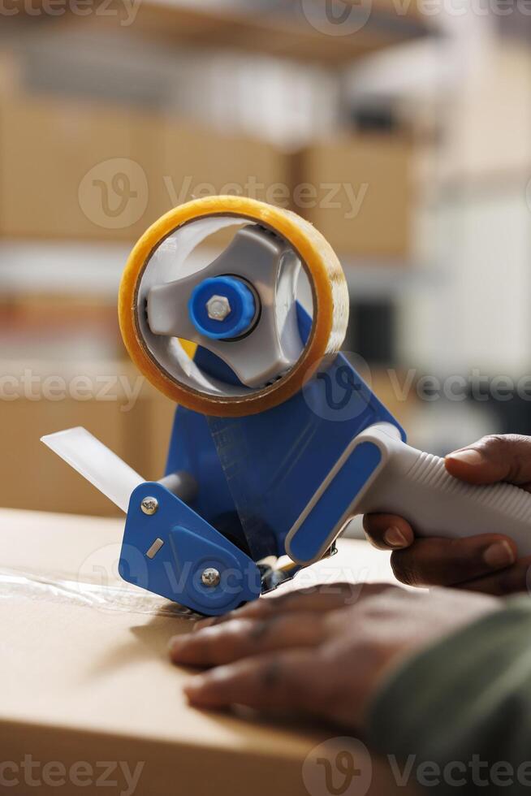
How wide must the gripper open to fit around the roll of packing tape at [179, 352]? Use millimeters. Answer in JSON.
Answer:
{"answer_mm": 93}
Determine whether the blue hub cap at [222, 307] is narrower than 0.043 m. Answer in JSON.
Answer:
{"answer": true}
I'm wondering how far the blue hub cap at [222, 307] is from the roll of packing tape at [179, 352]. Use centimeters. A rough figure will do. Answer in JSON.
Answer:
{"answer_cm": 4}
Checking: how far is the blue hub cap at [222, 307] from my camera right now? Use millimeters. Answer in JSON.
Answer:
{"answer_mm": 547}
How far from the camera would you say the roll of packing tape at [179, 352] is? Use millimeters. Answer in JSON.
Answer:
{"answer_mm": 579}
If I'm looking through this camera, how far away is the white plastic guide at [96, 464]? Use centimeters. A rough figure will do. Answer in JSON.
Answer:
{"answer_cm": 57}
